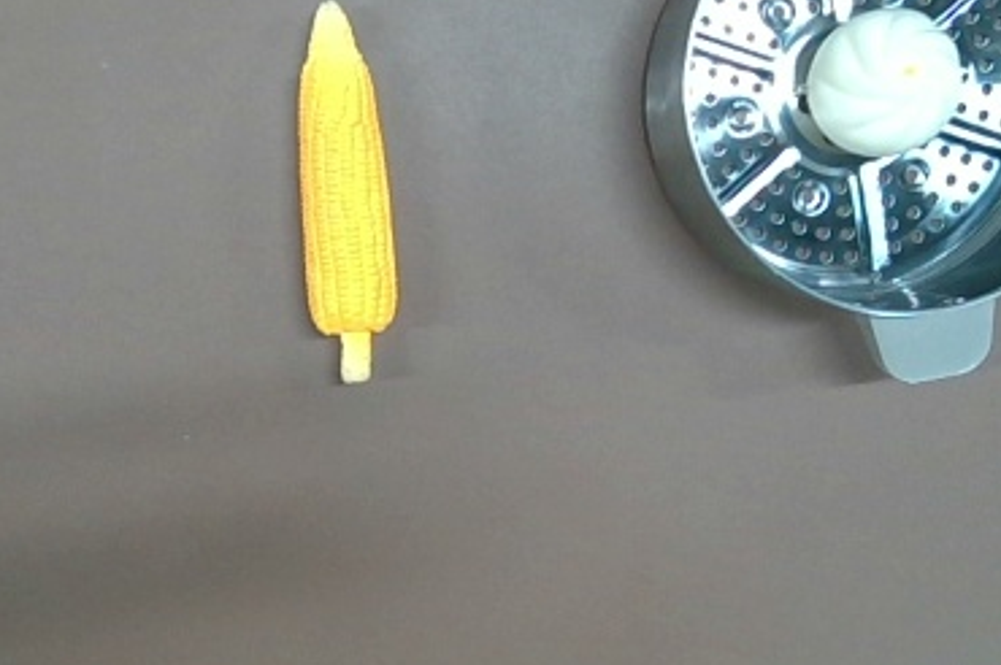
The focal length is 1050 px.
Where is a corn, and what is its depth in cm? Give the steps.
Location: (344, 195)
Opposite edges: (331, 0), (358, 383)
Apparent span = √((358 − 331)² + (383 − 0)²) = 384 px
Real span ≈ 21.2 cm
Depth = focal length × real span / apparent span = 1050 × 21.2 / 384 = 58.0 cm
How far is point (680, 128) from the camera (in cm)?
52.8
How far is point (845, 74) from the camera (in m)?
0.549
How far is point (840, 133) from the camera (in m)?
0.563
